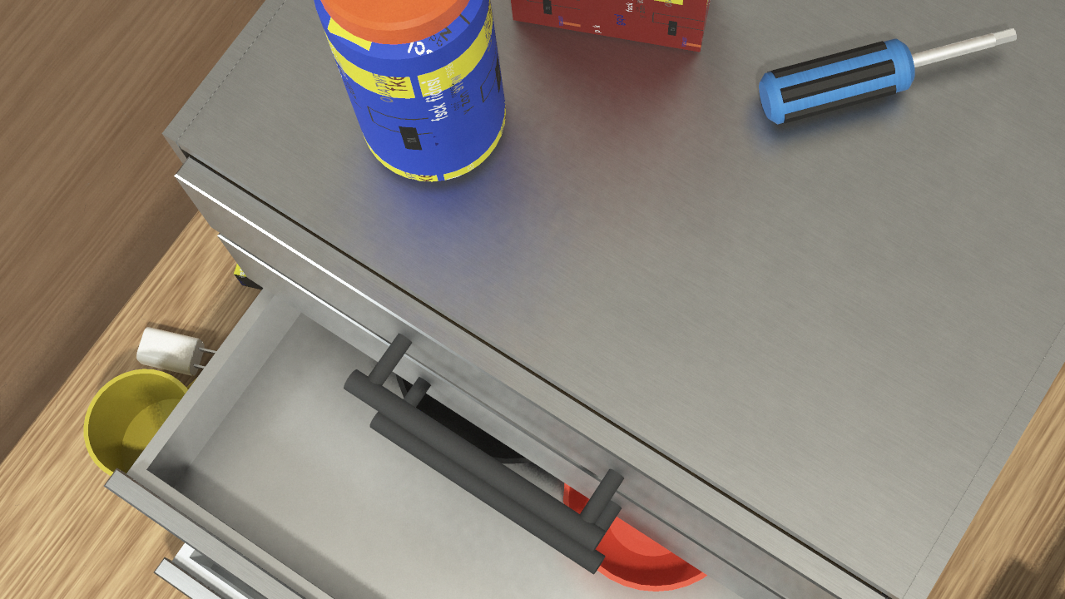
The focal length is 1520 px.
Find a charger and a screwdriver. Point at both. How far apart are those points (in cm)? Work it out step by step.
Charger: at (171, 351), depth ≈ 108.5 cm
Screwdriver: at (855, 76), depth ≈ 66.3 cm
Gap across the image ≈ 42.0 cm
Depth gap = 108.5 - 66.3 = 42.2 cm
Distance = √(gap across the image² + depth gap²) = √(42.0² + 42.2²) = 59.5 cm
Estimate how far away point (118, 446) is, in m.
1.077
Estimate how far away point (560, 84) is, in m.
0.695
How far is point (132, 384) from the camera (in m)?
1.041
